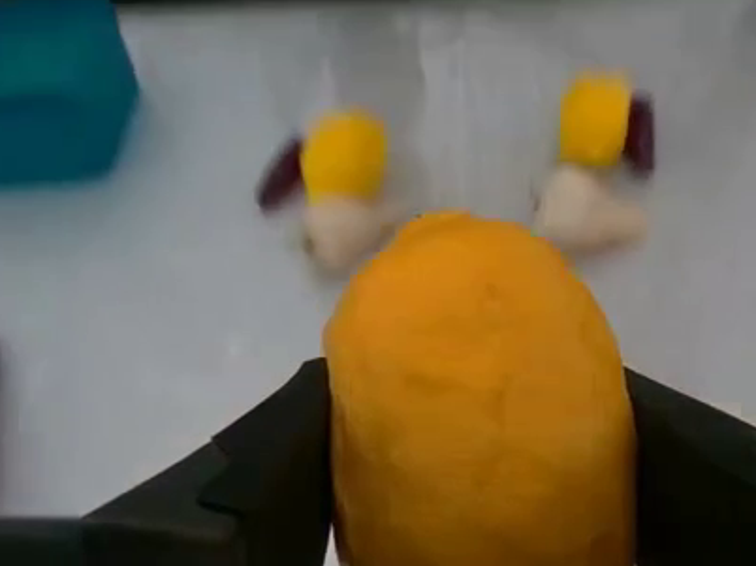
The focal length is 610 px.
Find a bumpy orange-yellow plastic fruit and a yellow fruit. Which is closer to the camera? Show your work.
Bumpy orange-yellow plastic fruit: at (482, 433), depth ≈ 7.9 cm
Yellow fruit: at (345, 140), depth ≈ 36.1 cm
Compare the depths: 7.9 < 36.1
Closer: bumpy orange-yellow plastic fruit
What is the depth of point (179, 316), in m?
0.356
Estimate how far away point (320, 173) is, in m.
0.359
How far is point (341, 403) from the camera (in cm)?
8.8
